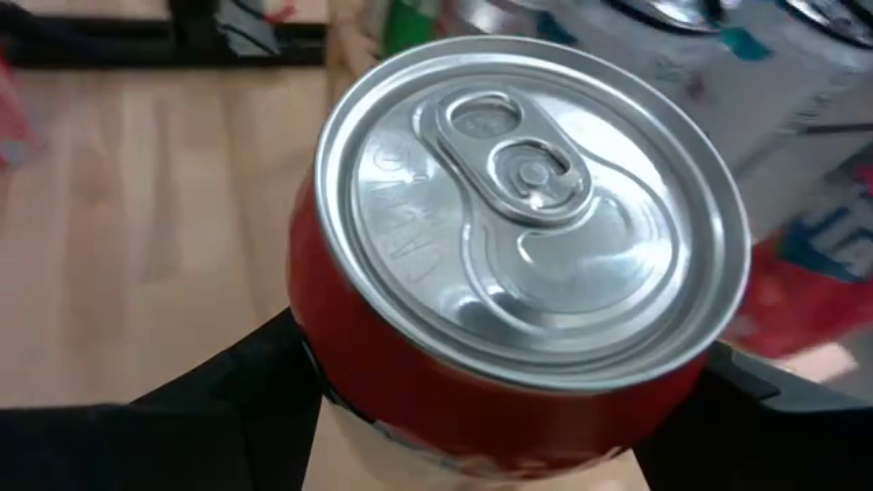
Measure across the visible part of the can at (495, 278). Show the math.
Physical span ≈ 7.5 cm
Edges: (401, 444), (615, 68)
Span in pixels = √((615 - 401)² + (444 - 68)²) = 433 px
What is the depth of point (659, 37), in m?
0.12
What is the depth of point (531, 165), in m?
0.07
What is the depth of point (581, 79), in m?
0.08
